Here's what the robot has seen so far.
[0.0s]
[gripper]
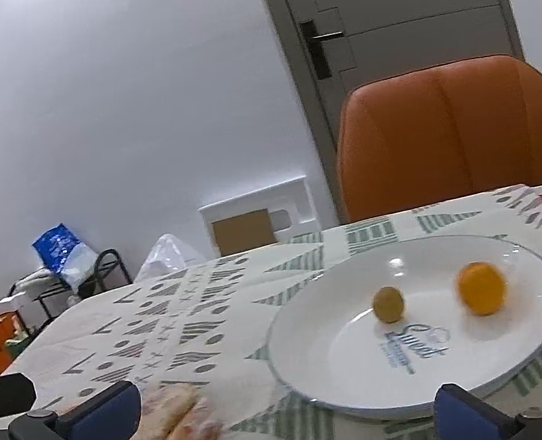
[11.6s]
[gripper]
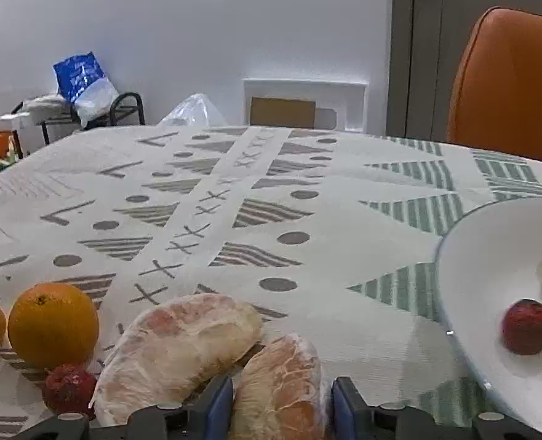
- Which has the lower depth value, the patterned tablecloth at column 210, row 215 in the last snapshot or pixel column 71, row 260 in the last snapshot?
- pixel column 71, row 260 in the last snapshot
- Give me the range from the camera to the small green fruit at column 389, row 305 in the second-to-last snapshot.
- 0.33m
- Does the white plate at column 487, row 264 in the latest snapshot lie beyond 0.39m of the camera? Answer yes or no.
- no
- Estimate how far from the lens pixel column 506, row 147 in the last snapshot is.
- 0.56m
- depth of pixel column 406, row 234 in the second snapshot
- 0.26m
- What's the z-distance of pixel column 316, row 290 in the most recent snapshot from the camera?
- 0.22m
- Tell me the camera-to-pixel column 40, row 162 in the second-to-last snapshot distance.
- 1.94m
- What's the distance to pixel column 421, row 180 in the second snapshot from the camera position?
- 0.34m
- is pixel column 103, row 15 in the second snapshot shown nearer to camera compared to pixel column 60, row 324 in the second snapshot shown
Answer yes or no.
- no
